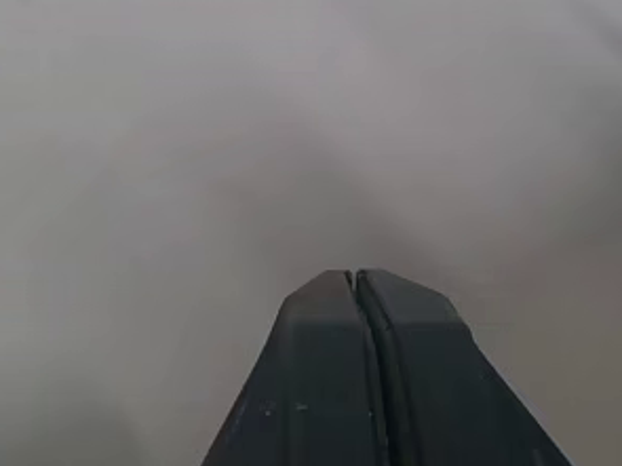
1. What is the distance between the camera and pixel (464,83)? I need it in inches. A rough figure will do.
about 8 inches
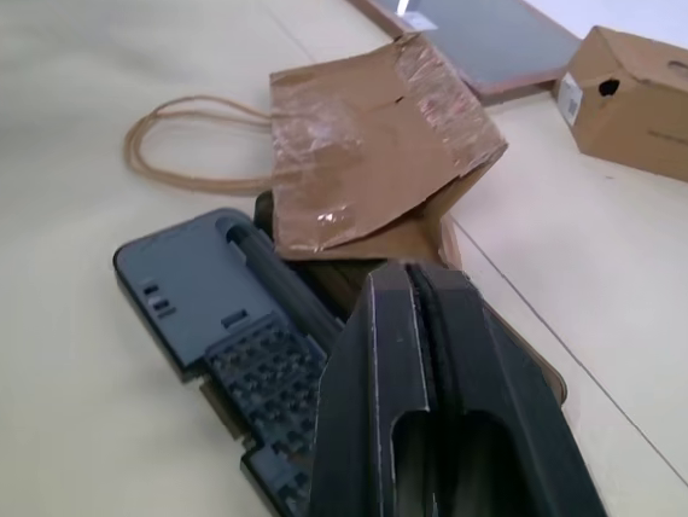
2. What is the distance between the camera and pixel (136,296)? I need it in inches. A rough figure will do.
about 9 inches
